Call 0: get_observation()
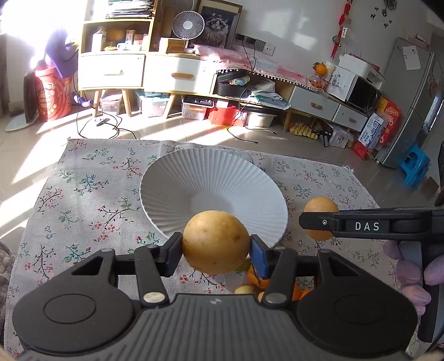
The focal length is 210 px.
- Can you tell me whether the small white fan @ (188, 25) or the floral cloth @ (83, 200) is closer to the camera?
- The floral cloth.
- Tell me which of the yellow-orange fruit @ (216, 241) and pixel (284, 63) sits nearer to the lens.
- The yellow-orange fruit @ (216, 241).
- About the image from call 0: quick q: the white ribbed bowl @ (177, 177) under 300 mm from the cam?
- Yes.
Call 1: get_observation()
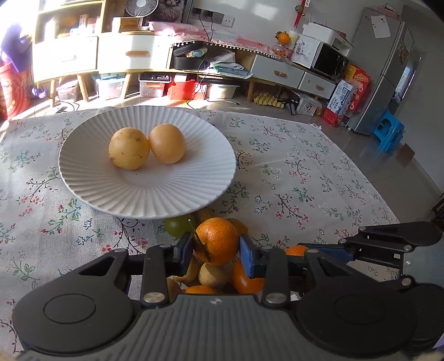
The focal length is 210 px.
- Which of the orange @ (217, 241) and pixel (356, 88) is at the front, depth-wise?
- The orange @ (217, 241).
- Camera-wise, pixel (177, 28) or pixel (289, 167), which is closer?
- Pixel (289, 167).
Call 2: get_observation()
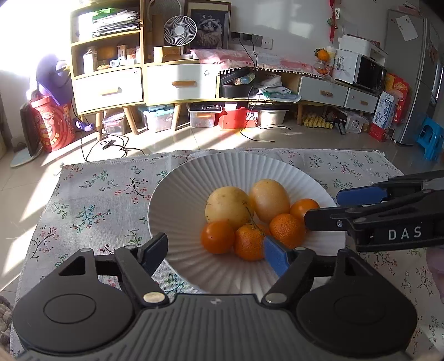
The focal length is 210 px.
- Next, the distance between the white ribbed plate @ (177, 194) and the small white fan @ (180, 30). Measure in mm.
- About 831 mm.
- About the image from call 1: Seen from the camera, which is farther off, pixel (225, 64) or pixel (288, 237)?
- Pixel (225, 64).
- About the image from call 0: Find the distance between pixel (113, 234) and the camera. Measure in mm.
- About 184 mm.
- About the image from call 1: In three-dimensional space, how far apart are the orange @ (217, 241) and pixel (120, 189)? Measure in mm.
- About 93 mm.
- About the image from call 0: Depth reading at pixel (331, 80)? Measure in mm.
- About 1047 mm.
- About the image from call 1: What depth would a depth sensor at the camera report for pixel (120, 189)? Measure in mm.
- About 157 mm.
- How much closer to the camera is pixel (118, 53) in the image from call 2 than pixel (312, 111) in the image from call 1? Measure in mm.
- 593 mm.
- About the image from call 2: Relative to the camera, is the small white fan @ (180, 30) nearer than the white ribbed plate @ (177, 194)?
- No.
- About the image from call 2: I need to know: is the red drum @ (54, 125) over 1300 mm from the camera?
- No.
